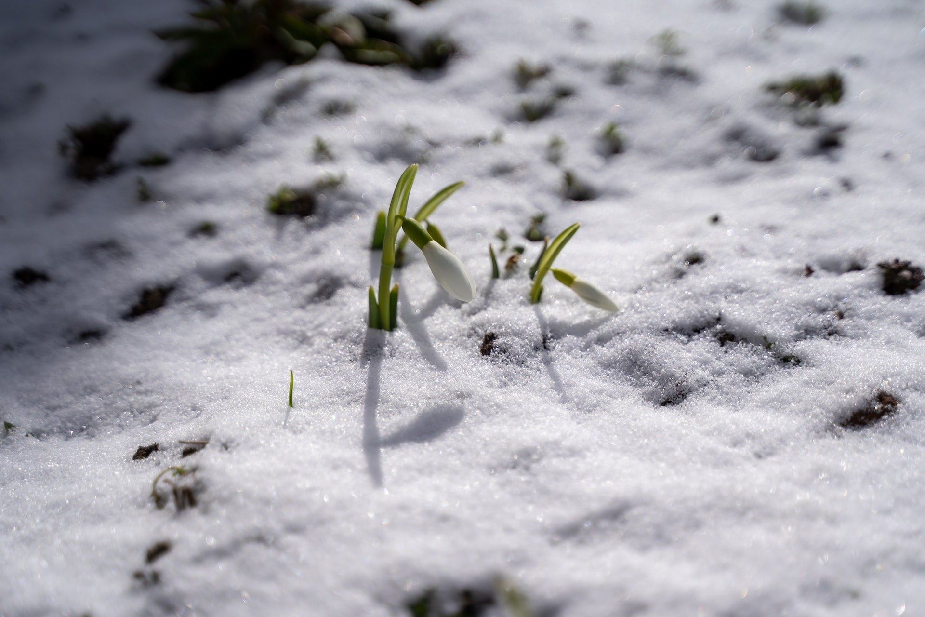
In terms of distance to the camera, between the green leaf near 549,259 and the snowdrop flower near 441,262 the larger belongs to the green leaf.
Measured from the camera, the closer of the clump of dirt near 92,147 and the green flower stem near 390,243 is the green flower stem.
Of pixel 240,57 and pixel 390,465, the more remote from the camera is pixel 240,57.
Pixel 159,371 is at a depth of 28 centimetres.
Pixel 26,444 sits 26 centimetres from the camera.
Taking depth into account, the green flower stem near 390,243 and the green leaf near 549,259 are 7 centimetres apart.
